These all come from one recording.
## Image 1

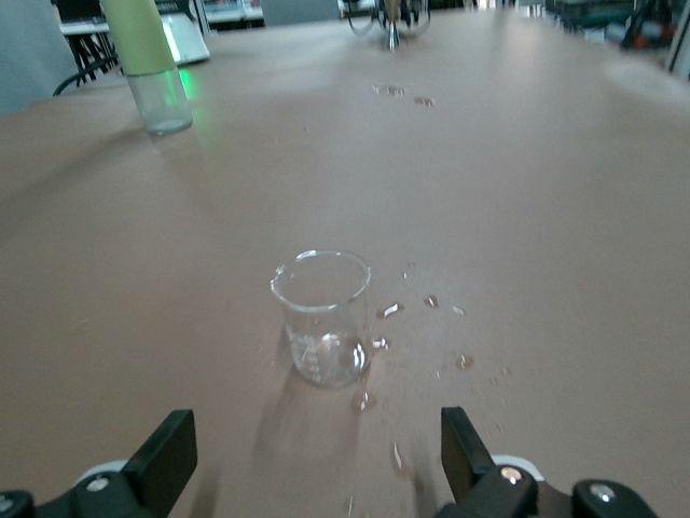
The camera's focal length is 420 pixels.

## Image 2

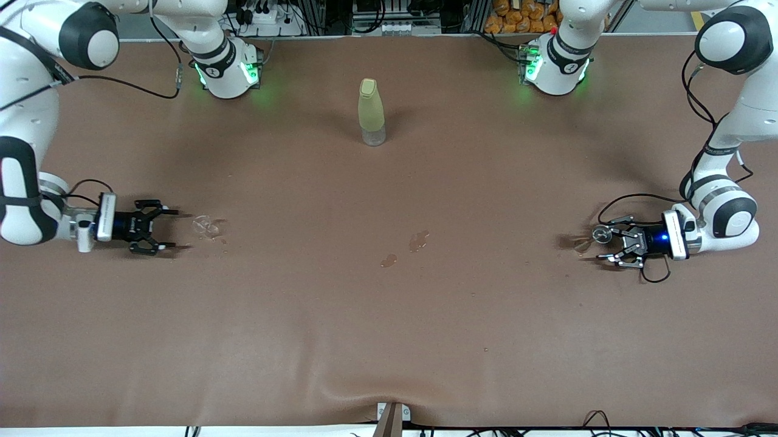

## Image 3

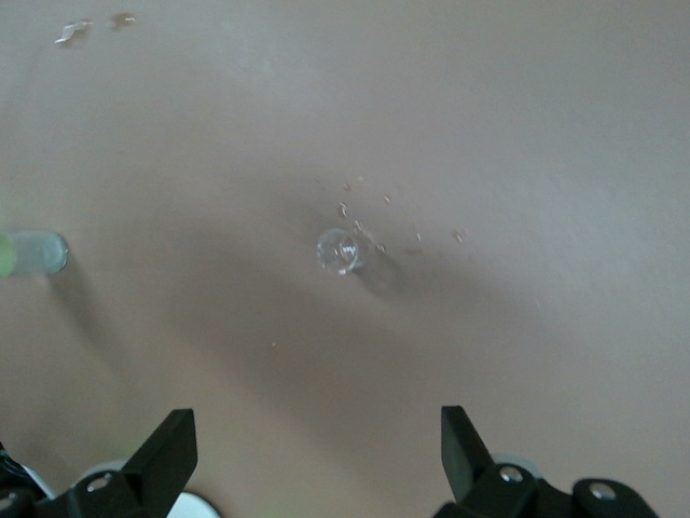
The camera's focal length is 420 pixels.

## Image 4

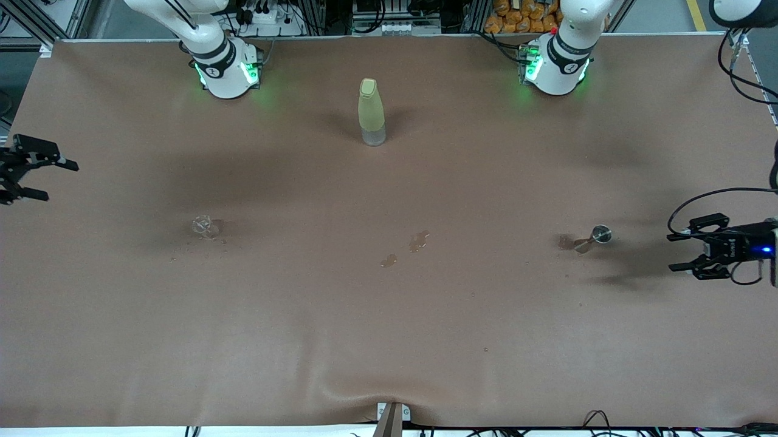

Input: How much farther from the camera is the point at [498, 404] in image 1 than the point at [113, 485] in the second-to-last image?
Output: 11.3 cm
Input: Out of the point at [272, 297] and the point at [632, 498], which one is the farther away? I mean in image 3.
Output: the point at [272, 297]
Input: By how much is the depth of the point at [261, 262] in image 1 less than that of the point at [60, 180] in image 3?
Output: 37.2 cm
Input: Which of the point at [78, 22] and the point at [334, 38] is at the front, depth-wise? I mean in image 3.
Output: the point at [334, 38]
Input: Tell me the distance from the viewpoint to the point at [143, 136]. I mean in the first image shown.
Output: 62.1 cm
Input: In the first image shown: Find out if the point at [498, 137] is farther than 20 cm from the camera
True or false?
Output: true
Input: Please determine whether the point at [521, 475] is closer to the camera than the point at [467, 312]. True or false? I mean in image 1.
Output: true
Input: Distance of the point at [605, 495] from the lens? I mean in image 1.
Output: 9.3 cm
